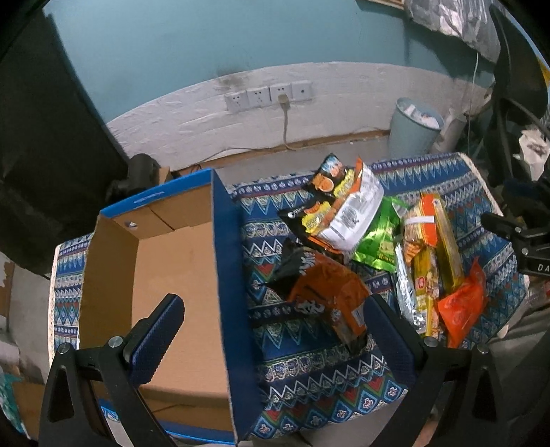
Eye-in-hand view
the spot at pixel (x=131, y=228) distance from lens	34cm
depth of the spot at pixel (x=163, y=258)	34cm
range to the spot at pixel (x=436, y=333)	21cm
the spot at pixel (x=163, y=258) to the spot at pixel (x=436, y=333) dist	45cm
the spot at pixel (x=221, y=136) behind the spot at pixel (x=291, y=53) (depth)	26cm
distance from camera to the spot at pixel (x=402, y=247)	29cm
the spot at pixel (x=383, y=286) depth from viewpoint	30cm
